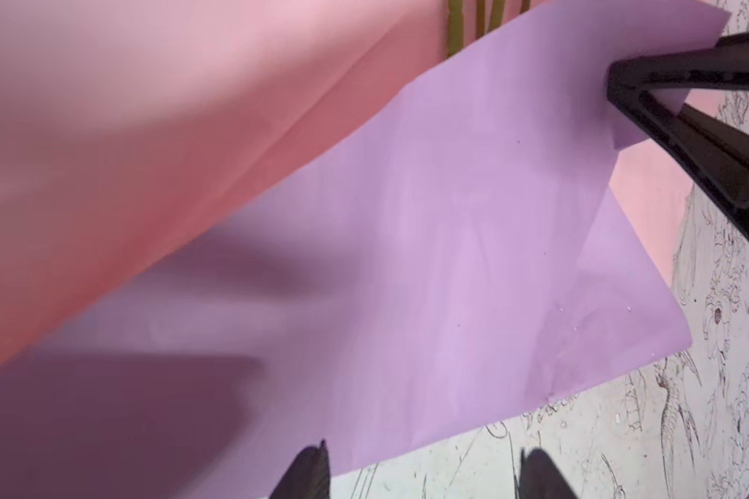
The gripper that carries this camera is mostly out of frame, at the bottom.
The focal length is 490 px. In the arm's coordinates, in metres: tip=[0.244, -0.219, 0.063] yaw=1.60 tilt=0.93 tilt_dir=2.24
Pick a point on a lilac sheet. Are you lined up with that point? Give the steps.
Lilac sheet: at (305, 299)
Where the gripper would land if lowered vertically: (265, 407)
Gap right in the image ≈ 0.012 m
Gap up in the image ≈ 0.026 m
Image right, in the arm's axes = (cos(yaw), sin(yaw)) = (cos(1.60), sin(1.60)) = (-0.029, 1.000)
Image up, in the arm's axes = (-sin(yaw), cos(yaw)) = (-1.000, -0.029)
Move = gap right · image right + gap up · image up = 0.012 · (-0.029, 1.000) + 0.026 · (-1.000, -0.029) = (-0.026, 0.011) m
New position = tip + move = (0.244, -0.219) + (-0.026, 0.011) = (0.218, -0.208) m
Distance to move = √((-0.026)² + 0.011²) = 0.028 m
Lined up (within 0.02 m)? 0.028 ≥ 0.02, so no
